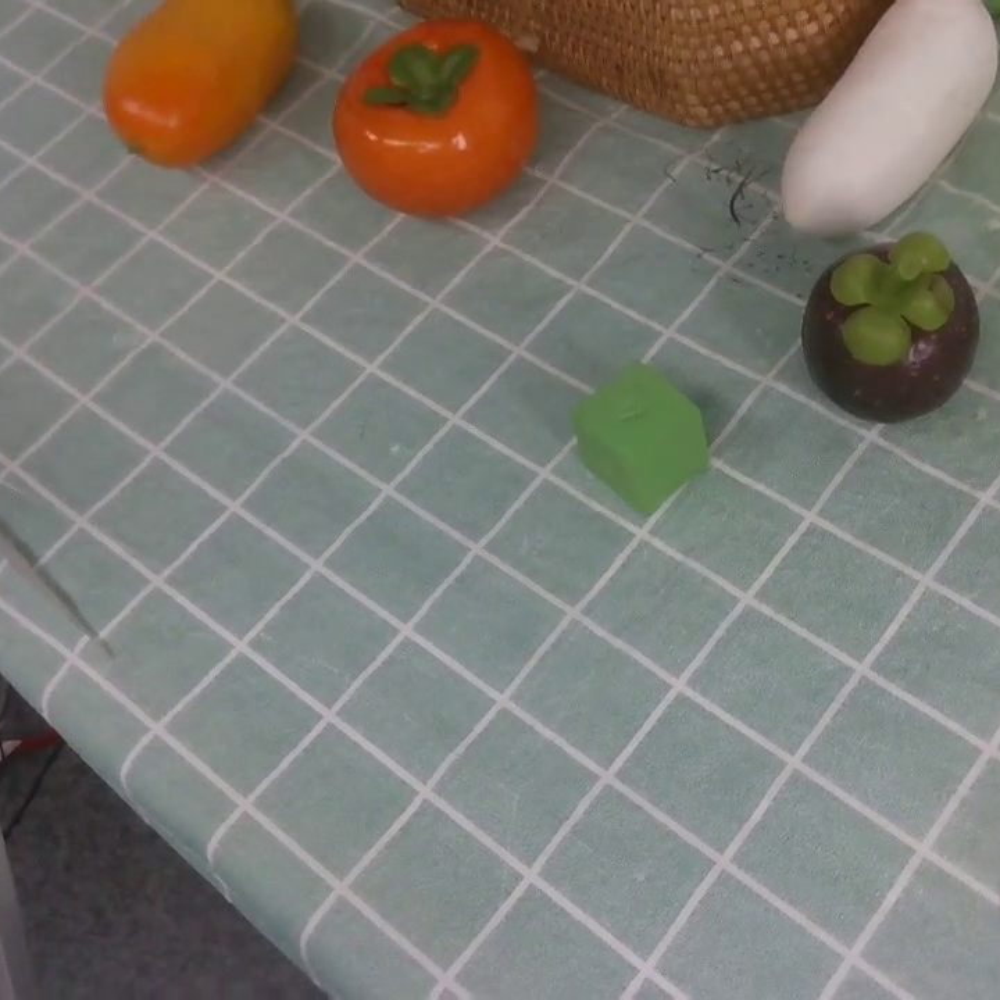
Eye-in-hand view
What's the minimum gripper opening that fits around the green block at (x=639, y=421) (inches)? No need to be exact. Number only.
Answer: 2
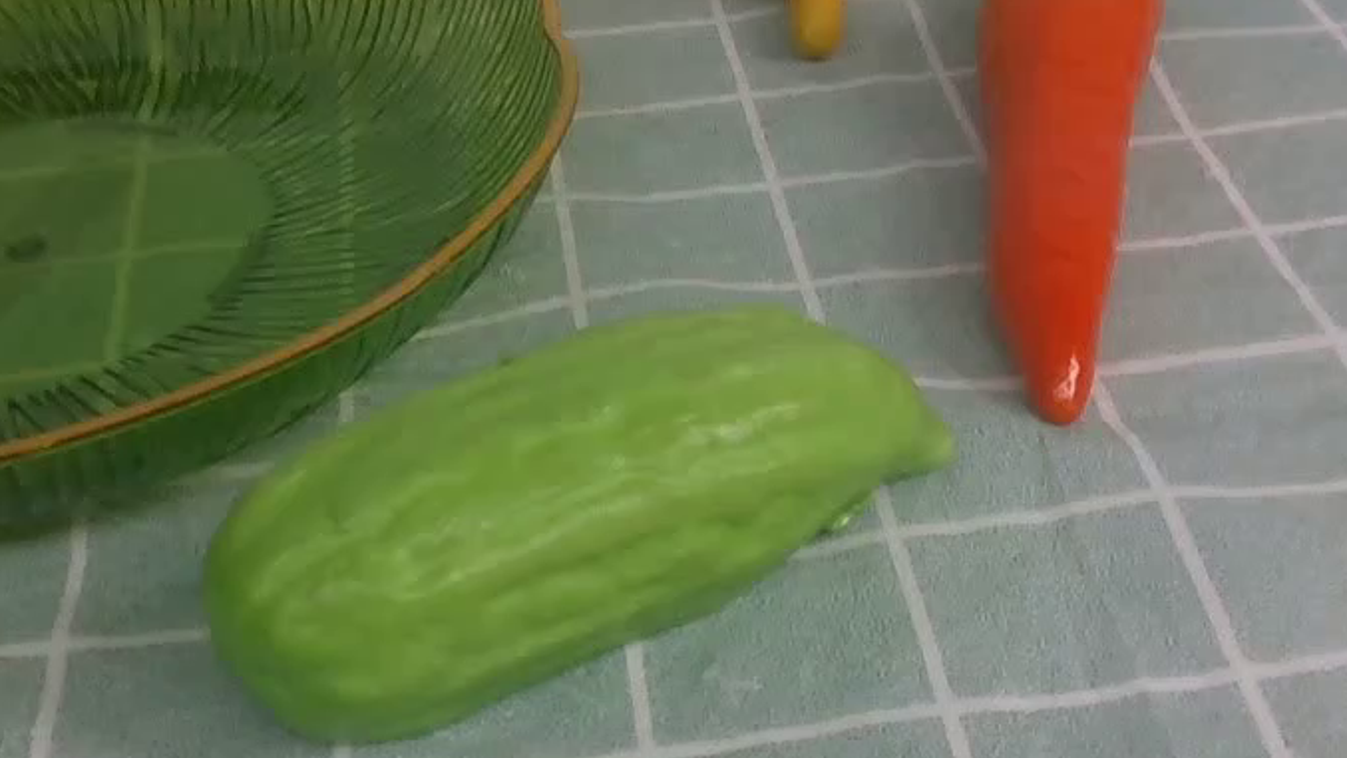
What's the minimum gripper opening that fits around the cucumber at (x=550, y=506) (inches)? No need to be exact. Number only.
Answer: 2
